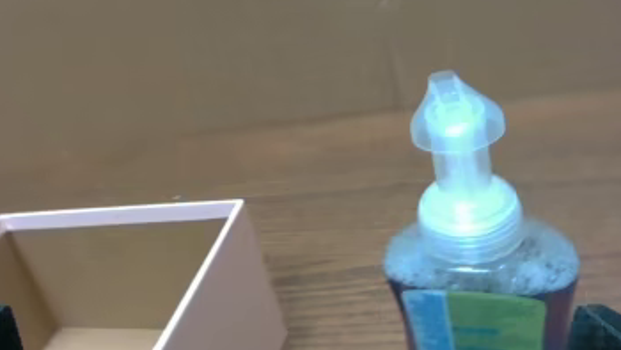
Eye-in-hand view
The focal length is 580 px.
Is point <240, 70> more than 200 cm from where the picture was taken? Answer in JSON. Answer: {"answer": false}
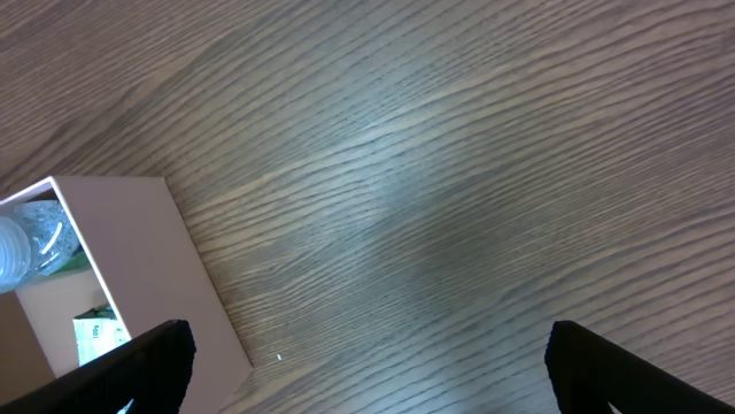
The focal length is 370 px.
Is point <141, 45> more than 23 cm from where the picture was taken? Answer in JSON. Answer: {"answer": true}
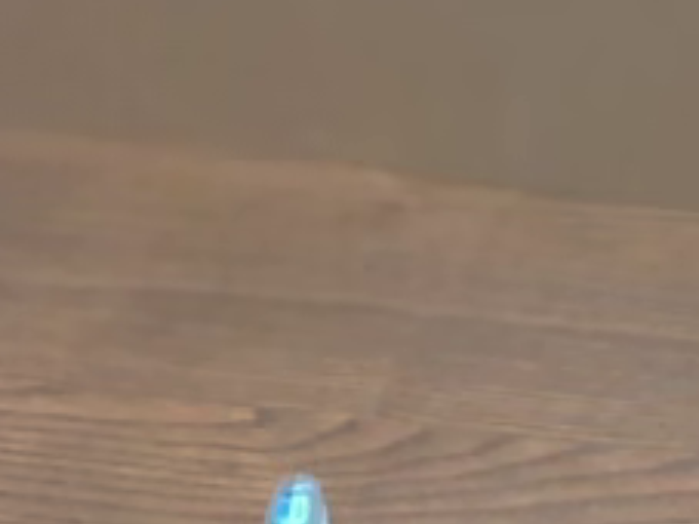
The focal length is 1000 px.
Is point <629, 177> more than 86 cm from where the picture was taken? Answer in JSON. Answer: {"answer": false}
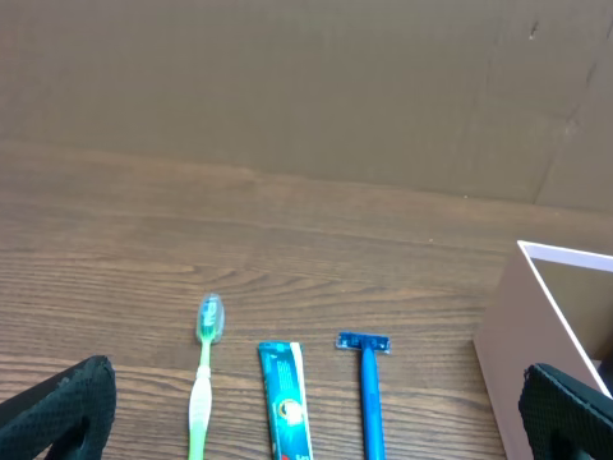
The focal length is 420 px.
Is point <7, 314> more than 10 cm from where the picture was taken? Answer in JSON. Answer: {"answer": true}
